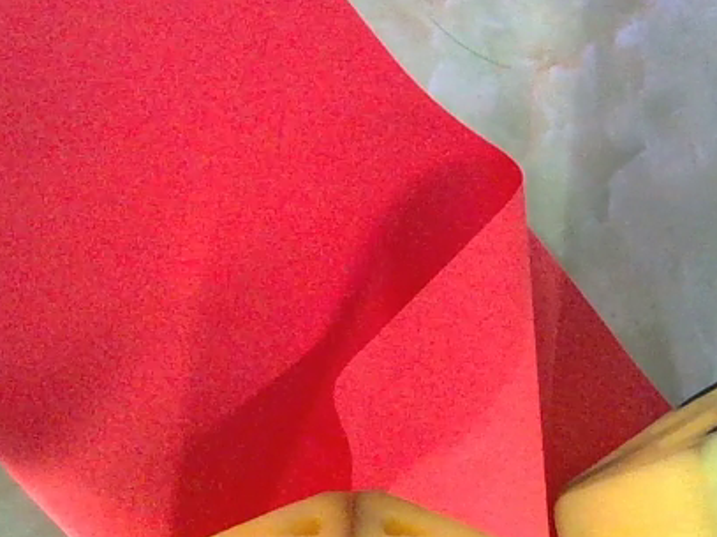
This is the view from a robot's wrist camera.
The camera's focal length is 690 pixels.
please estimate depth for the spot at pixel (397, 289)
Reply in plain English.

Looking through the camera, the spot at pixel (397, 289) is about 12.1 centimetres away.

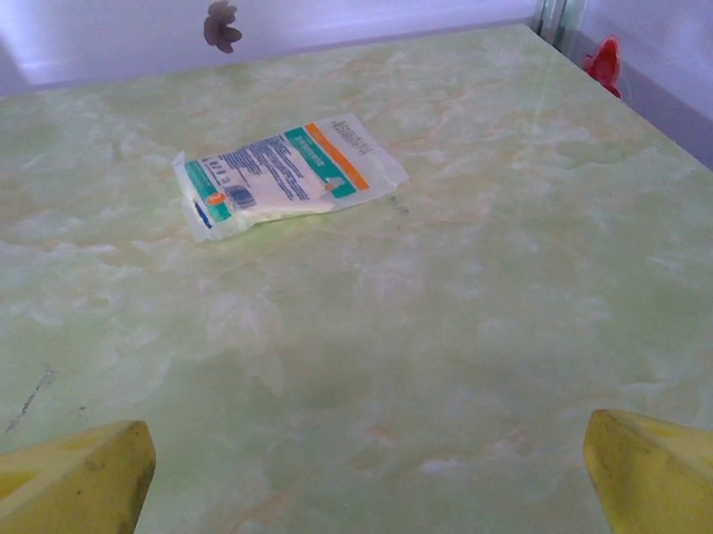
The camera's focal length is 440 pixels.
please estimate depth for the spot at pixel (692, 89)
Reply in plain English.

Looking through the camera, the spot at pixel (692, 89) is about 30.9 centimetres away.

